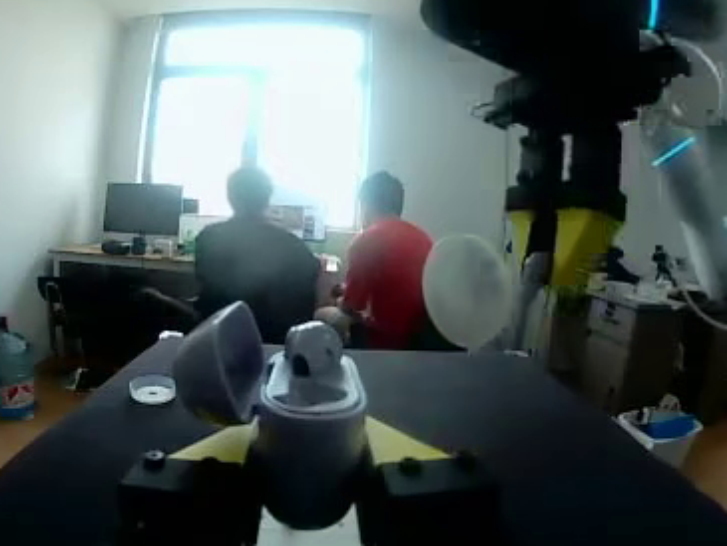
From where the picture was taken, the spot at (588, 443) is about 0.418 metres away.
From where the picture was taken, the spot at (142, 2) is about 2.246 metres away.
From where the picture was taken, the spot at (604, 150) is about 0.154 metres away.
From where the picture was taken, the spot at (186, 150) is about 2.755 metres away.
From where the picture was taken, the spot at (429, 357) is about 0.744 metres away.
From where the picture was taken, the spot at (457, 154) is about 2.922 metres away.
